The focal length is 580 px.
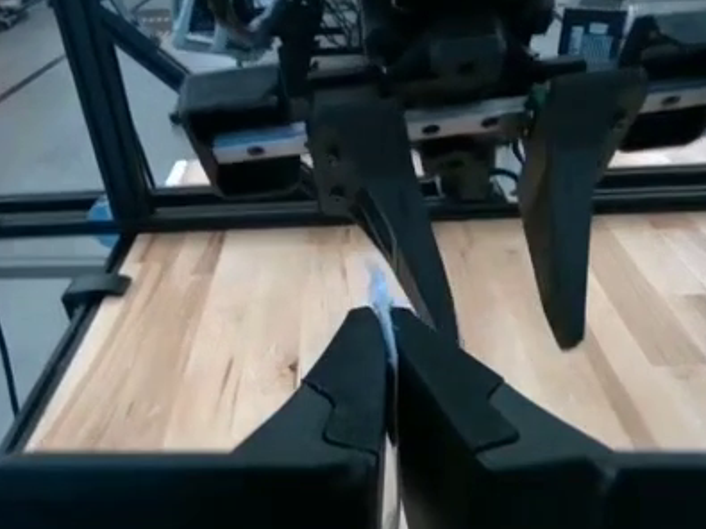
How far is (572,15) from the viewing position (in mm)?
2252

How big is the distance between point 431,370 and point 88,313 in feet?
1.64

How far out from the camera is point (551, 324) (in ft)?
0.56

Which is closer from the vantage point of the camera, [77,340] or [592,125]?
[592,125]

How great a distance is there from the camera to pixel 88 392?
432 mm

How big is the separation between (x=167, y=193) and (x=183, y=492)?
0.66m

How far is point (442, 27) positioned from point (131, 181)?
0.48 meters

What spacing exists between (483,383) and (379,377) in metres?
0.01

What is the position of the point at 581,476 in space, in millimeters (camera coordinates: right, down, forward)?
(16, 15, 41)

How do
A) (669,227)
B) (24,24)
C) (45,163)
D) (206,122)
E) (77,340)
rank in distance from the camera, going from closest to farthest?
1. (206,122)
2. (77,340)
3. (669,227)
4. (45,163)
5. (24,24)

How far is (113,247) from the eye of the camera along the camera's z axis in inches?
23.45

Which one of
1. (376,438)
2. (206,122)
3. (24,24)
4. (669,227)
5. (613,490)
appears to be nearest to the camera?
(613,490)

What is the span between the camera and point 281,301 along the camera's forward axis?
515 mm

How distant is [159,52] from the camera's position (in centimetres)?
51.8

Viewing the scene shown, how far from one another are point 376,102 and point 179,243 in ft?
1.52

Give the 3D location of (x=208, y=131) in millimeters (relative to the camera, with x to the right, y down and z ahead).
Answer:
(-50, -46, 196)

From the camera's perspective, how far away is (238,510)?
0.04 m

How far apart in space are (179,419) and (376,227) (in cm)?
28.5

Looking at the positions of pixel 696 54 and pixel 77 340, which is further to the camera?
pixel 77 340

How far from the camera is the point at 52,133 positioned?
106.74 inches

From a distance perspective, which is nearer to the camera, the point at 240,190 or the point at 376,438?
the point at 376,438

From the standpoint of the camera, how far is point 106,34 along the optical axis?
504 mm

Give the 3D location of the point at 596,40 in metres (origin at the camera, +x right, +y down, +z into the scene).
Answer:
(0.943, -0.872, 2.253)
